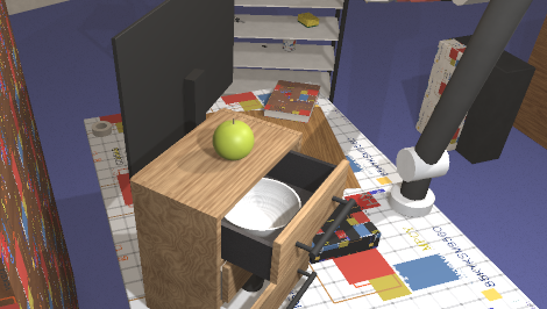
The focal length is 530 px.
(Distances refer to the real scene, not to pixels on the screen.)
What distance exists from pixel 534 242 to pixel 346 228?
135.8cm

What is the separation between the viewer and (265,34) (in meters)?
2.61

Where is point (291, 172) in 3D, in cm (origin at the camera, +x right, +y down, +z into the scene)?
(3.1, 3.3, 96.5)

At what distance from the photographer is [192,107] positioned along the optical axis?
3.878ft

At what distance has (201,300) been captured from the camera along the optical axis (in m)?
0.87

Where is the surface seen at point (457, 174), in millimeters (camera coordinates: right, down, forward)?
(812, 98, 2533)

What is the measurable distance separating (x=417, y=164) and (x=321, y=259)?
0.29 meters

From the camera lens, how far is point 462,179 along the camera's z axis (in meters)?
2.51

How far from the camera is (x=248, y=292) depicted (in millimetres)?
1012

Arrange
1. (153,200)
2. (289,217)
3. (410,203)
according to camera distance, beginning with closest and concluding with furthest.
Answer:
1. (153,200)
2. (289,217)
3. (410,203)

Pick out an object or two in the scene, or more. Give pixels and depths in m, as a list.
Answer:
- book (292, 101): 1.617 m
- monitor (175, 64): 1.095 m
- bowl (264, 208): 0.910 m

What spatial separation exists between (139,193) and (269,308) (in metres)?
0.32

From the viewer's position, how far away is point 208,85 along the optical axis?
130.0 cm

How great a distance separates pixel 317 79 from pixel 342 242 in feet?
6.19

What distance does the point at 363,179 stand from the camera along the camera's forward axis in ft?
4.47

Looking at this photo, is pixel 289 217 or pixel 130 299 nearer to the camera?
pixel 289 217

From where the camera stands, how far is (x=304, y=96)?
164.4 cm

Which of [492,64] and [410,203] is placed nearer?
[492,64]
